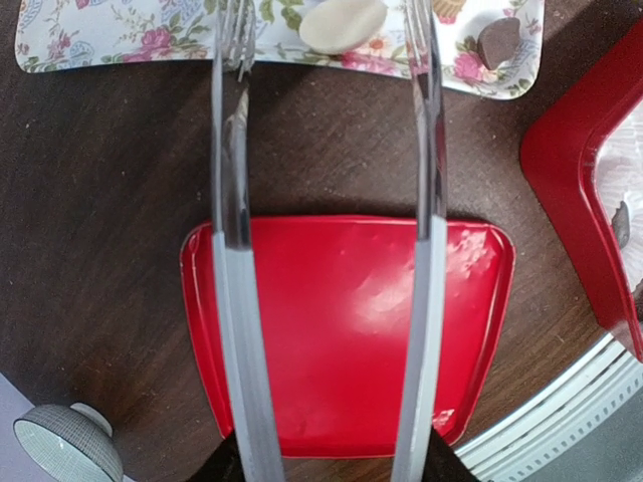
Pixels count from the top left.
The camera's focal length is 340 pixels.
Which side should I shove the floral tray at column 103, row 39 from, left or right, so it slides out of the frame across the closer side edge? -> right
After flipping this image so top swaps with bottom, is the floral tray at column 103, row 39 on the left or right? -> left
